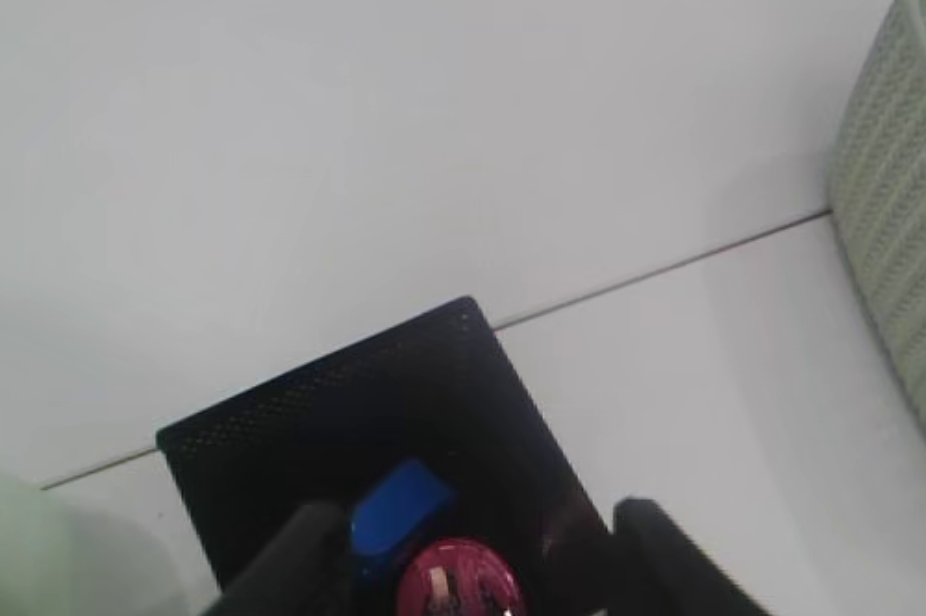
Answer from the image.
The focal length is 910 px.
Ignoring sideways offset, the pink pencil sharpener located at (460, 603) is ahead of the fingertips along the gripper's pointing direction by 4.2 centimetres.
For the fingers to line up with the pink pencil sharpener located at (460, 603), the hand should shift 0.3 centimetres left.
